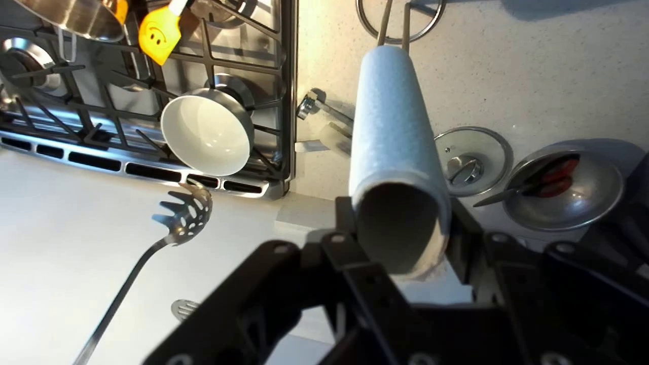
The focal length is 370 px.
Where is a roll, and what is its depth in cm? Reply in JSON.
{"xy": [388, 102], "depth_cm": 20.1}
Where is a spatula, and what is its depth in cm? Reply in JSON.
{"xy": [158, 27], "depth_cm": 63.2}
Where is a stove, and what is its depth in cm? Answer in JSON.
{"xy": [82, 107], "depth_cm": 80.8}
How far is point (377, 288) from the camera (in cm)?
9.4
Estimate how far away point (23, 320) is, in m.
0.66
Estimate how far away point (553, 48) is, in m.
0.59
